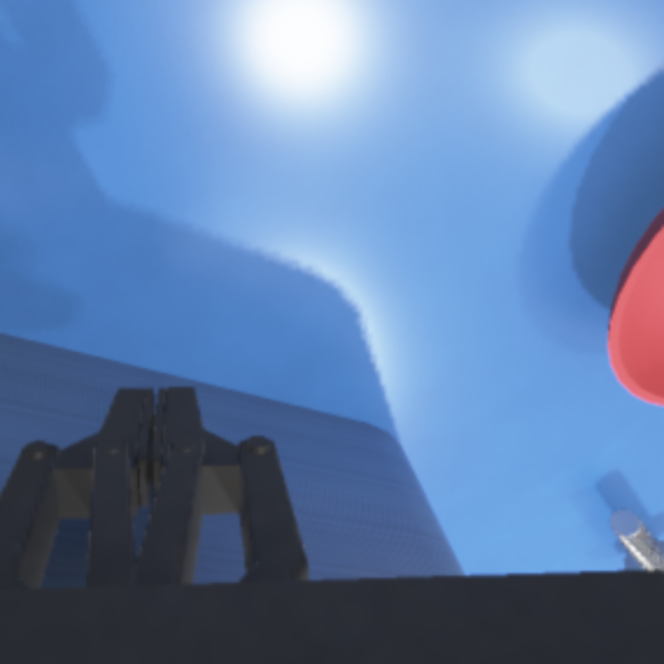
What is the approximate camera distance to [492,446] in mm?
267

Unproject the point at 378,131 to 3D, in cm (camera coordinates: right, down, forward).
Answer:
(1.1, -5.0, 16.0)

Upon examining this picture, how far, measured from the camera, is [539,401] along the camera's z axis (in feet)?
0.84

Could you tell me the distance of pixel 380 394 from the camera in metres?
0.23

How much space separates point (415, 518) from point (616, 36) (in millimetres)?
144

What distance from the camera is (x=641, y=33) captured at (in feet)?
0.54

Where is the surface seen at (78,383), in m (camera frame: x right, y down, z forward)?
(-0.070, 0.014, 0.167)

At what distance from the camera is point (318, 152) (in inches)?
6.24

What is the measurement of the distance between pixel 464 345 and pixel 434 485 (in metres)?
0.08

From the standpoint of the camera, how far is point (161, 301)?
0.17 m

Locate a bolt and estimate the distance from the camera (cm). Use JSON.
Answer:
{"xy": [651, 553], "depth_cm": 31.7}

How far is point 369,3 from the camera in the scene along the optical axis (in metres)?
0.14

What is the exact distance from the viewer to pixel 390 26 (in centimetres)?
14.3

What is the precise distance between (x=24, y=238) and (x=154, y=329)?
4.6 cm
